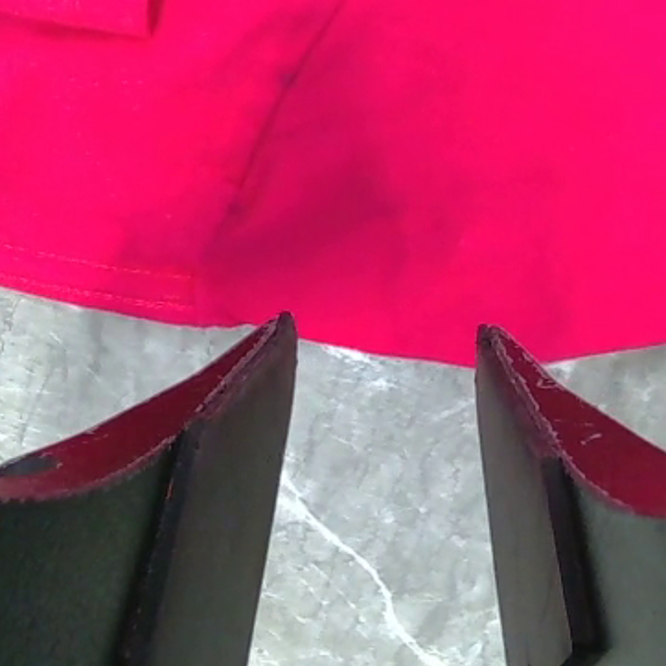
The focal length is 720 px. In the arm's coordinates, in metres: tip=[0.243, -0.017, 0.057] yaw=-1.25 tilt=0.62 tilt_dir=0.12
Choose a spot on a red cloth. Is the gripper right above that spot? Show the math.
Red cloth: at (422, 74)
Where the gripper would land: (367, 269)
Offset right in the picture ≈ 0.015 m
Offset up in the picture ≈ 0.052 m
Picture right, in the arm's axes = (cos(yaw), sin(yaw)) = (cos(-1.25), sin(-1.25)) = (0.315, -0.949)
Picture up, in the arm's axes = (-sin(yaw), cos(yaw)) = (0.949, 0.315)
Move = offset right * picture right + offset up * picture up = 0.015 * (0.315, -0.949) + 0.052 * (0.949, 0.315) = (0.054, 0.002) m
Target = tip + move = (0.243, -0.017) + (0.054, 0.002) = (0.297, -0.015) m
Distance to move = sqrt(0.054^2 + 0.002^2) = 0.054 m
Lined up (within 0.02 m)? 0.054 >= 0.02, so no
